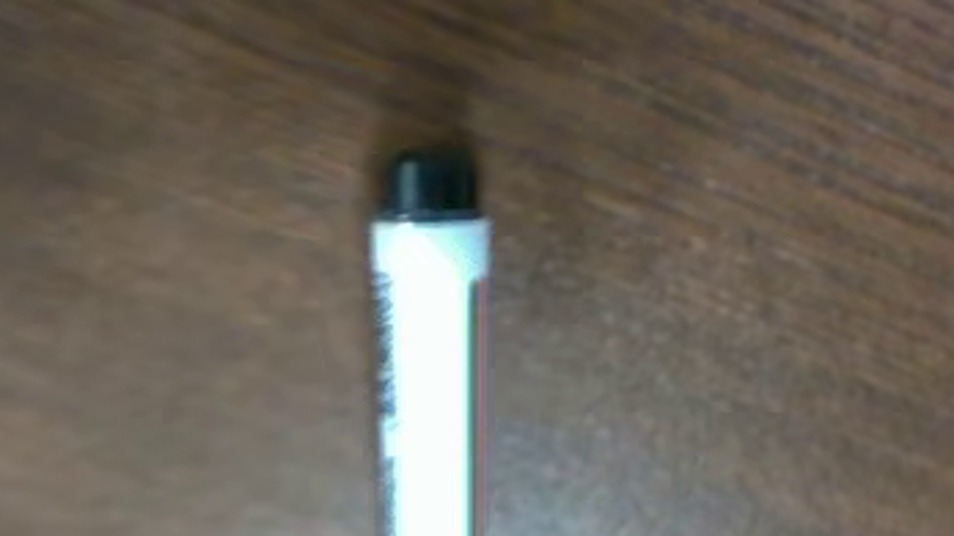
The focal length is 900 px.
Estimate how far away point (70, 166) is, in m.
0.13
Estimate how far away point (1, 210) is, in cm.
12.8
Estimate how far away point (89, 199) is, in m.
0.13
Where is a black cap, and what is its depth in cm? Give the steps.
Position in the image: (430, 188)
Endpoints: (387, 189), (477, 183)
Apparent size = √((477 − 387)² + (189 − 183)²) = 90 px
Actual size ≈ 1.2 cm
Distance = focal length × actual size ÷ apparent size = 900 × 1.2 ÷ 90 = 12.0 cm
